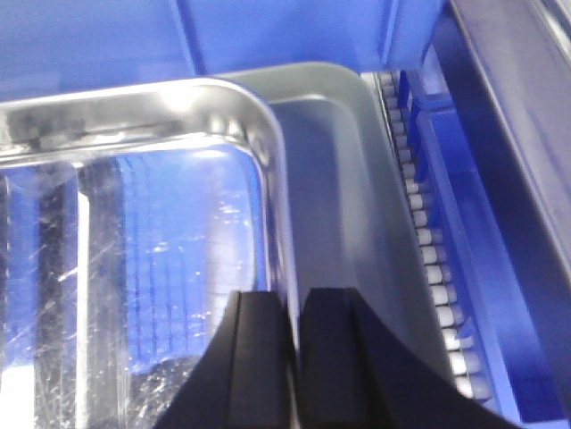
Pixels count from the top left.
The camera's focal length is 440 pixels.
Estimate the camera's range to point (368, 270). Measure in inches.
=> Close to 8.4 in.
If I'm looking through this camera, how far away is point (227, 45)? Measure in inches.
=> I'd estimate 9.5 in.
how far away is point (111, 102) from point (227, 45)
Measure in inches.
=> Approximately 2.7 in.
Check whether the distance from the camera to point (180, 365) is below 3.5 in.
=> No.
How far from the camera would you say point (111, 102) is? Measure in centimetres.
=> Point (111, 102) sits about 21.9 cm away.
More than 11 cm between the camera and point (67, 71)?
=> Yes.
